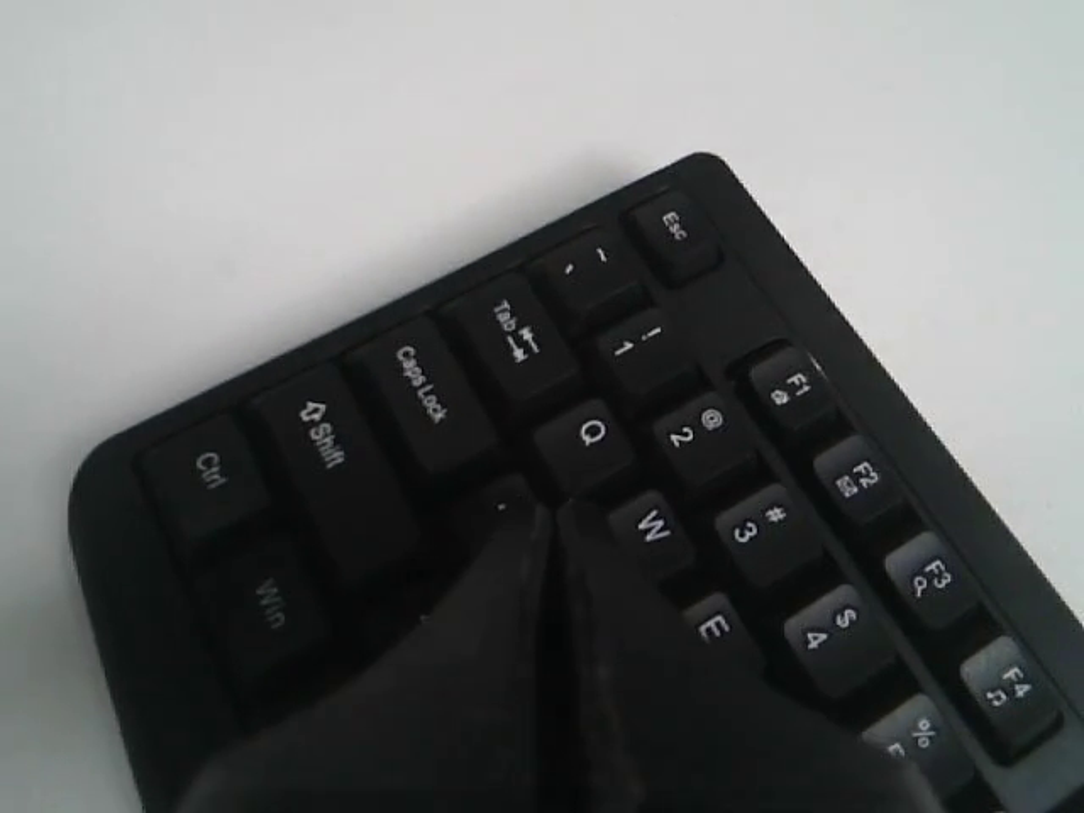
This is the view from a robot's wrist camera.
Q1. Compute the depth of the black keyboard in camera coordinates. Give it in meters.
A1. 0.152 m

